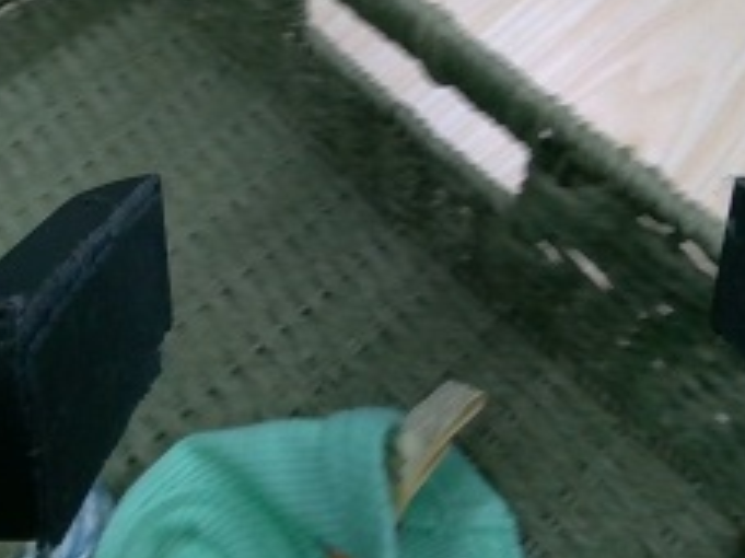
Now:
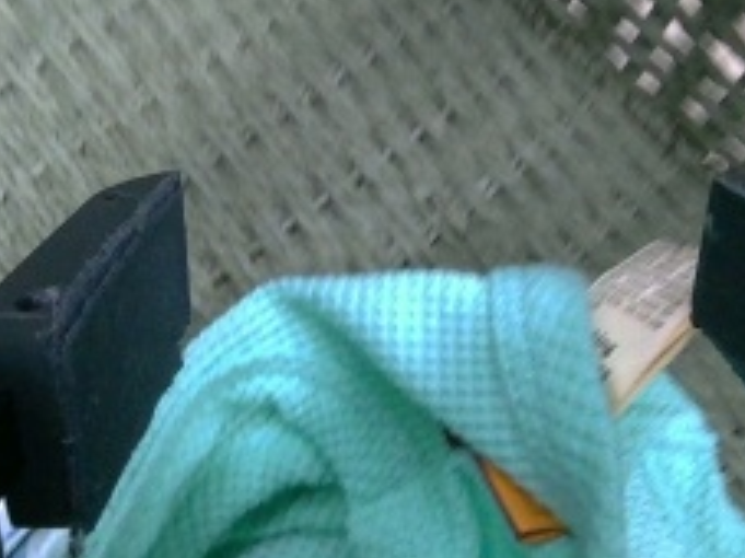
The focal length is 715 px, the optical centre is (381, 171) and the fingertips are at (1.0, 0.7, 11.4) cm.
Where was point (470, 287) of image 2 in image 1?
[313, 428]
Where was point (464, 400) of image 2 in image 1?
[310, 508]
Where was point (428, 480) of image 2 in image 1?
out of view
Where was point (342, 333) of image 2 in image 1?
[236, 469]
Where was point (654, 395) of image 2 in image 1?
[470, 493]
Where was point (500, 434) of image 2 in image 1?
[333, 529]
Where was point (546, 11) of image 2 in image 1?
[390, 209]
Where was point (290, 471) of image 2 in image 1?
out of view
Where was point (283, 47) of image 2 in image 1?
[201, 251]
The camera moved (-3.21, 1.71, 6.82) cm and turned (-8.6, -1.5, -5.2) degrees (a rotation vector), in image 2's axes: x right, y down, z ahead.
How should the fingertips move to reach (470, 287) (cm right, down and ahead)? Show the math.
In image 1: (313, 428)
Lens distortion: small
Without the rotation = (313, 428) rotated by (8.6, 1.5, 5.2) degrees = (317, 306)
Shift in x = 317 - 470 = -153 px
Pixels from centre = 317 - 381 = -64 px
Depth = (focal length * move right - pixels from centre * move ahead) / shift = (715 * (-3.21) - (-64) * 6.82) / (-153) = (-2295.15 - (-436.48)) / (-153) = -1858.67 / (-153) = 12.1 cm
Right of the camera = (x - centre x) * depth / focal length = (470 - 381) * 12.1 / 715 = 1.5 cm
Down from the camera = (y - centre y) * depth / focal length = (287 - 171) * 12.1 / 715 = 2.0 cm
From the fingertips = (right, down, depth) - fingertips = (1.5, 2.0, 12.1) - (1.0, 0.7, 11.4) = (0.5, 1.3, 0.7) cm
Would the fingertips close on that exact spot? maybe
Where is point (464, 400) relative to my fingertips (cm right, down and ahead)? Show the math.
In image 1: (310, 508)
Lens distortion: small
Without the rotation = (310, 508) rotated by (8.6, 1.5, 5.2) degrees = (308, 378)
Shift in x = 308 - 464 = -156 px
Pixels from centre = 308 - 381 = -73 px
Depth = (focal length * move right - pixels from centre * move ahead) / shift = (715 * (-3.21) - (-73) * 6.82) / (-156) = (-2295.15 - (-497.86)) / (-156) = -1797.29 / (-156) = 11.5 cm
Right of the camera = (x - centre x) * depth / focal length = (464 - 381) * 11.5 / 715 = 1.3 cm
Down from the camera = (y - centre y) * depth / focal length = (400 - 171) * 11.5 / 715 = 3.7 cm
From the fingertips = (right, down, depth) - fingertips = (1.3, 3.7, 11.5) - (1.0, 0.7, 11.4) = (0.3, 3.0, 0.1) cm
Would the fingertips close on that exact spot? no
